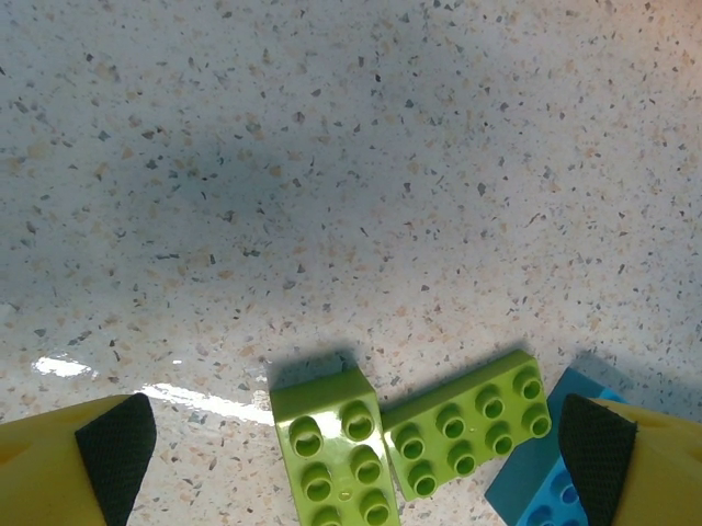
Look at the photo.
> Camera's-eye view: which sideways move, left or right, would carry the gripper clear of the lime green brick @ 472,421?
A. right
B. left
B.
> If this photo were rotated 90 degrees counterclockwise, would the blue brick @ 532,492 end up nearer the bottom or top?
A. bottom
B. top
B.
